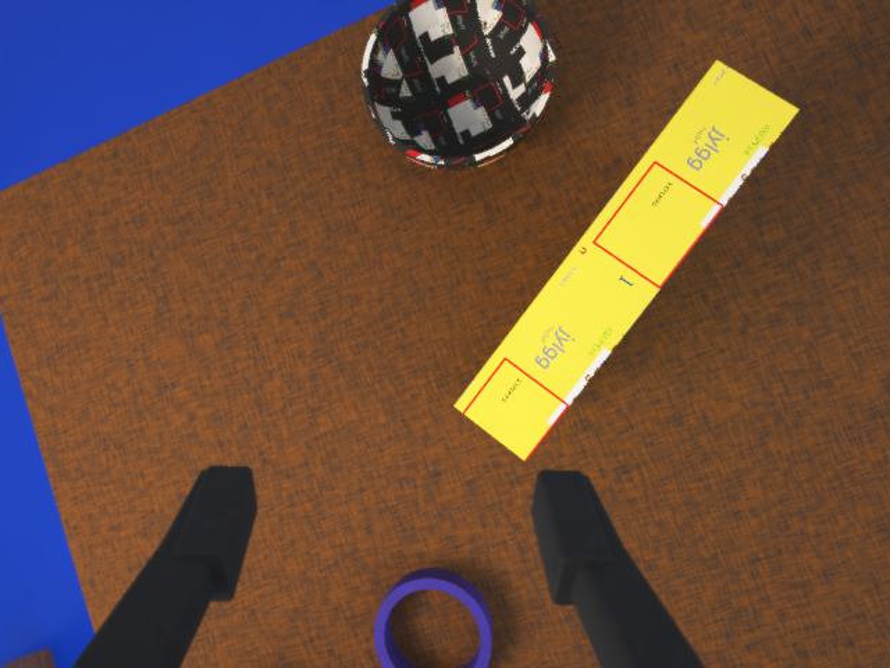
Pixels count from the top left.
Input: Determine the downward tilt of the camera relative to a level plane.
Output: about 83°
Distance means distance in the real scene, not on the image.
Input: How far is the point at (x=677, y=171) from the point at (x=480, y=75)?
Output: about 24.6 centimetres
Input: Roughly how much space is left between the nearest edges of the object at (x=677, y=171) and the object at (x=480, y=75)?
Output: about 7.9 centimetres
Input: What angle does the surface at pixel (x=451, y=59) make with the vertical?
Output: about 50°
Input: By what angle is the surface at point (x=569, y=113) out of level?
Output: about 0°
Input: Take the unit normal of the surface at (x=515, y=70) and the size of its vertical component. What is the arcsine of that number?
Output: about 43°
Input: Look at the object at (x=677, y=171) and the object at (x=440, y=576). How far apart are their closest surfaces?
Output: about 13.1 centimetres
